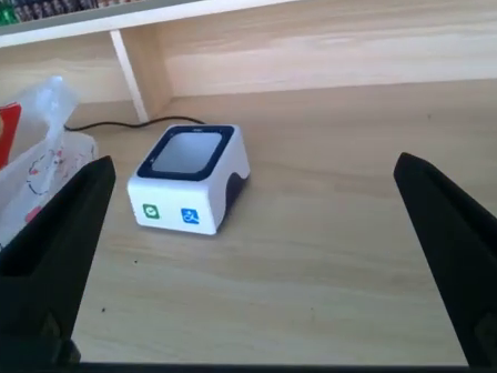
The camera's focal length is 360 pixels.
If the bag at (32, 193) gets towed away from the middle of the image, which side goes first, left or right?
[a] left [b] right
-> [a]
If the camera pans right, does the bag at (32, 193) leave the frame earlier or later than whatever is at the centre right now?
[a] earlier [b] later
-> [a]
